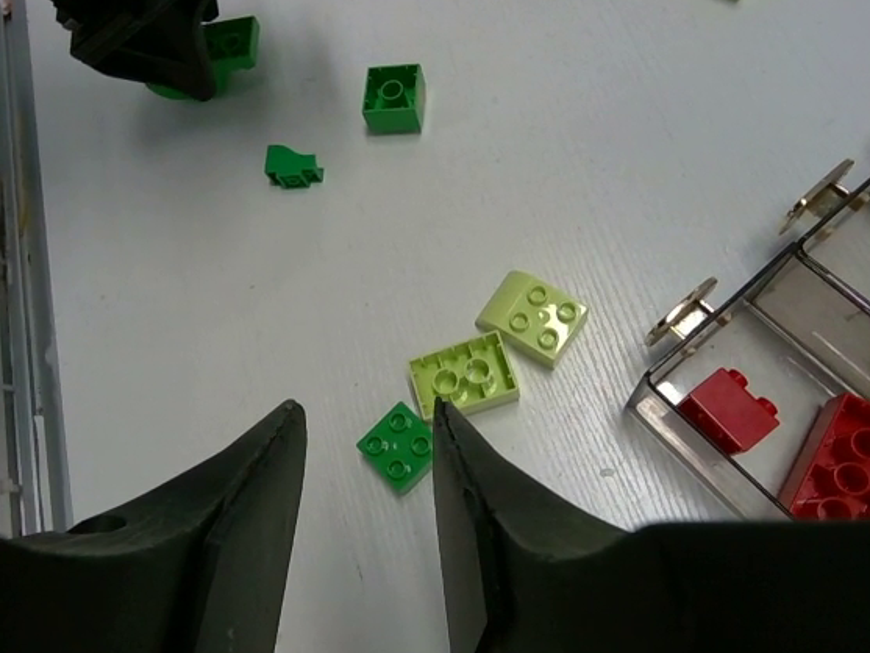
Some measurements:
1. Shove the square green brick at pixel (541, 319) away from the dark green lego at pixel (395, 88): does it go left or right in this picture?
right
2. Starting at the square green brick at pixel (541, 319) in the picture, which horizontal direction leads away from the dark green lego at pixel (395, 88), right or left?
right
